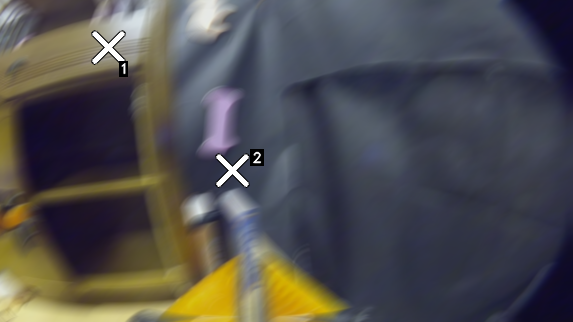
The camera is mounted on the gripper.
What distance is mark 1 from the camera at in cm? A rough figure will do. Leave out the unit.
18
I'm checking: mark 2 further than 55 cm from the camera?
Yes.
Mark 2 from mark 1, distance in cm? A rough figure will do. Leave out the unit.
98
